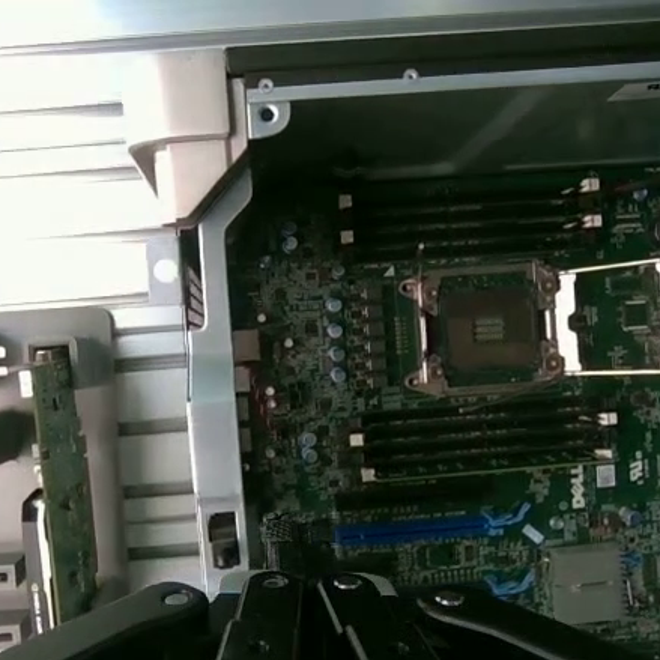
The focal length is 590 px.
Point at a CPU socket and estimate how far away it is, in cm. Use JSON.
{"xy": [484, 317], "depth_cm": 35.2}
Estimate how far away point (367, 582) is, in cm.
11.0
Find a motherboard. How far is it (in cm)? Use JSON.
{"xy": [478, 385], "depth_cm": 35.4}
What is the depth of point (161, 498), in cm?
37.1
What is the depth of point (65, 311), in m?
0.365
